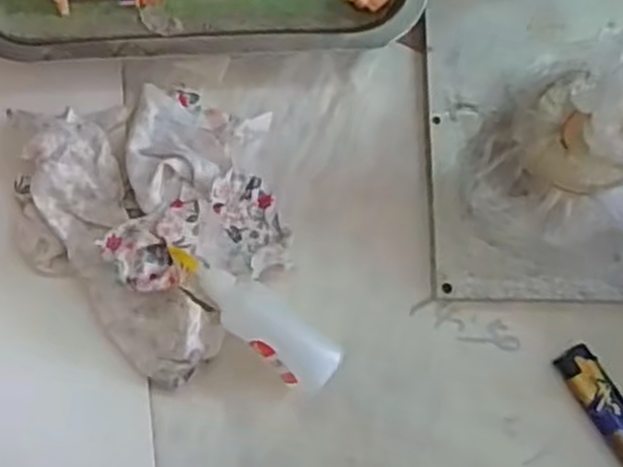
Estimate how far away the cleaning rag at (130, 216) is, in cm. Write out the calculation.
Opposite edges: (157, 85), (157, 386)
Actual size ≈ 16.5 cm
Size in pixels = 386 − 85 = 301 px
Focal length ≈ 770 px
Distance from the camera = focal length × actual size / size in pixels = 770 × 16.5 / 301 = 42.2 cm
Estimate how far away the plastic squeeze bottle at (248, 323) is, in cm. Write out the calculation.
Opposite edges: (169, 246), (329, 379)
Actual size ≈ 11.1 cm
Size in pixels = √((329 − 169)² + (379 − 246)²) = 208 px
Distance from the camera = focal length × actual size / size in pixels = 770 × 11.1 / 208 = 41.1 cm
